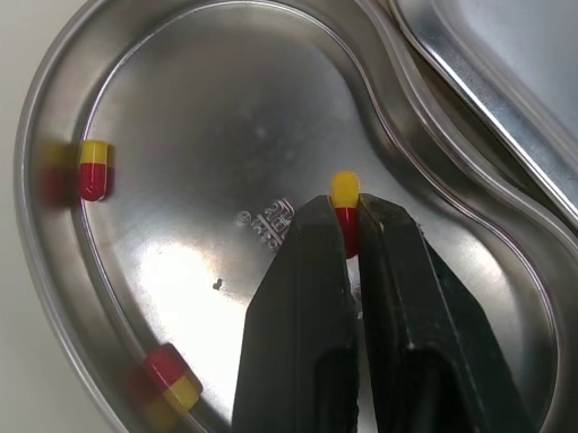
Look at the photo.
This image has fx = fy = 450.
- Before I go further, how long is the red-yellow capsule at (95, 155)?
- Approximately 0.7 inches.
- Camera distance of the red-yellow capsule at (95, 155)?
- Approximately 5.0 inches.
